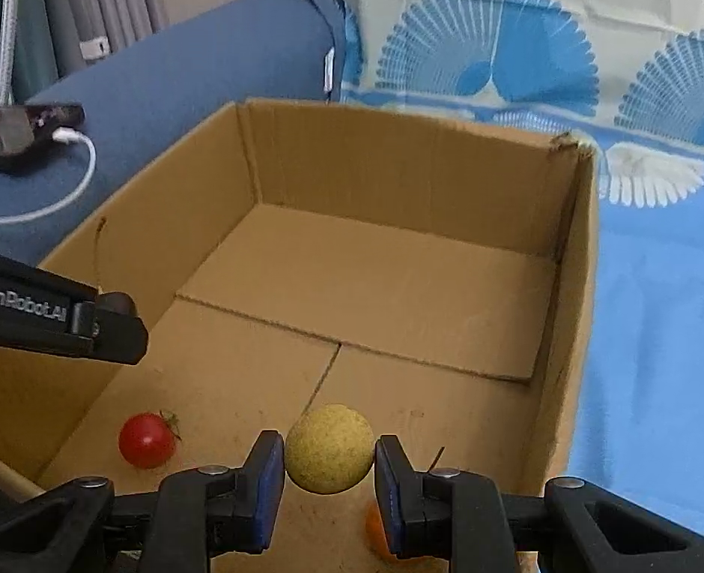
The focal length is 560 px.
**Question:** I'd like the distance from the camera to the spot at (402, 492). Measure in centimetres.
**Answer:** 10.1 centimetres.

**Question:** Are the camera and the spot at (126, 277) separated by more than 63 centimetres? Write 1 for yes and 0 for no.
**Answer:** 0

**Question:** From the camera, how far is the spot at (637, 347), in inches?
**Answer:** 14.7 inches.

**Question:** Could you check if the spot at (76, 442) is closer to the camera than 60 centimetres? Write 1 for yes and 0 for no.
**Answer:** 1

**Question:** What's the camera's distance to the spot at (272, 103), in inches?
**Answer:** 16.7 inches.

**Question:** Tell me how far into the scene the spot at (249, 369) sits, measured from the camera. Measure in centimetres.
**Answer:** 35.3 centimetres.

